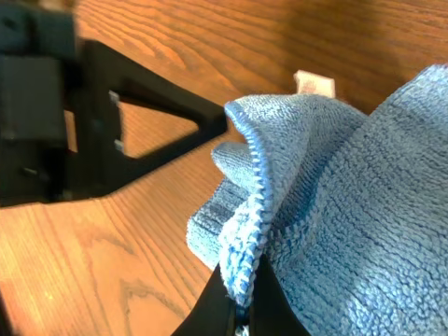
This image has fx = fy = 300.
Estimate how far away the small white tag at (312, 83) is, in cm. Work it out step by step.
Physical size ~ 3.0 cm
Edges: (296, 81), (334, 86)
Apparent size = sqrt((334 - 296)**2 + (86 - 81)**2) = 38 px
Distance from the camera = focal length * physical size / apparent size = 300 * 3.0 / 38 = 23.7 cm
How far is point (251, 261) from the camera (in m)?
0.074
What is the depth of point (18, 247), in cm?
41.8
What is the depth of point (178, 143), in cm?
15.0
